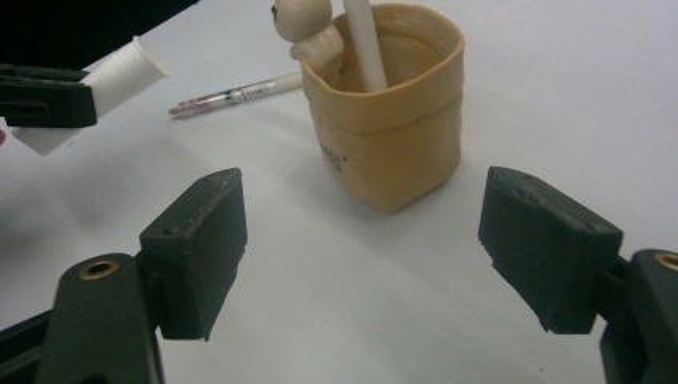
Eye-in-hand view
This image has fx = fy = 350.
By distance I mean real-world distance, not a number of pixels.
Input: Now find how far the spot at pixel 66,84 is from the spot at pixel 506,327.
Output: 24.6 centimetres
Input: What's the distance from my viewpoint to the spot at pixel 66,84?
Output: 18.6 centimetres
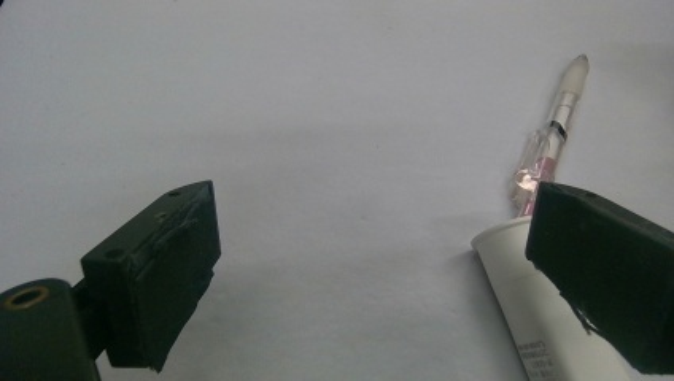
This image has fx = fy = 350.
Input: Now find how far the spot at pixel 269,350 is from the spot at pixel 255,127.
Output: 9.2 centimetres
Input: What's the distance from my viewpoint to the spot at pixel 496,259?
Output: 11.6 centimetres
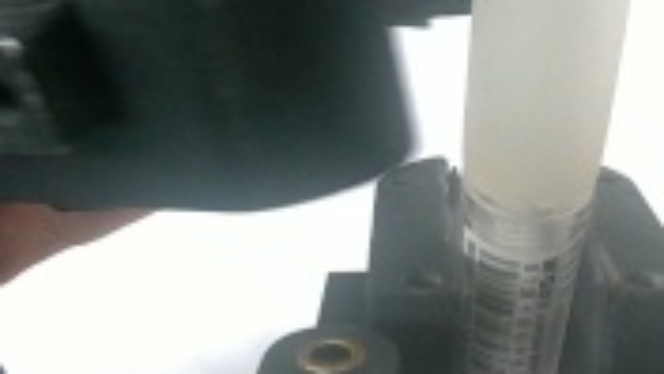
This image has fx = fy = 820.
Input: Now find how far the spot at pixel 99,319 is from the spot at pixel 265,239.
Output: 8.4 centimetres
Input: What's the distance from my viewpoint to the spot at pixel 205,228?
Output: 31.1 centimetres
